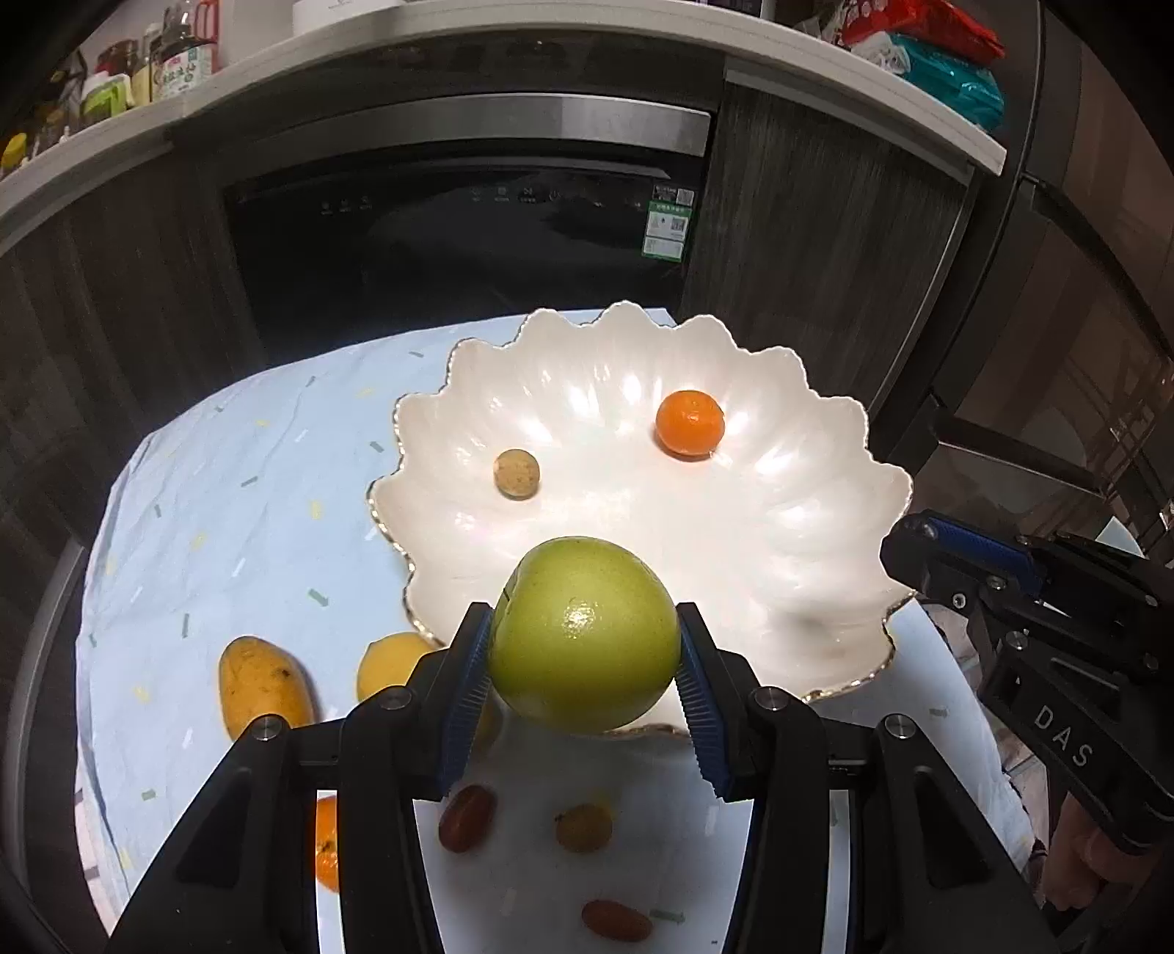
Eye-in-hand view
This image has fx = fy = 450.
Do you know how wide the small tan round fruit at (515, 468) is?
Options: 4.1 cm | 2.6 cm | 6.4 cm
2.6 cm

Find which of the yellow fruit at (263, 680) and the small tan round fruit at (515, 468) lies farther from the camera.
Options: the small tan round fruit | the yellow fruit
the small tan round fruit

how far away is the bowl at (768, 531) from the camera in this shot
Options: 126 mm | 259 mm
259 mm

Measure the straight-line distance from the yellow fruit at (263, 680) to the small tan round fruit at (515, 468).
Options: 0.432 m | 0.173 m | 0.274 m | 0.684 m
0.173 m

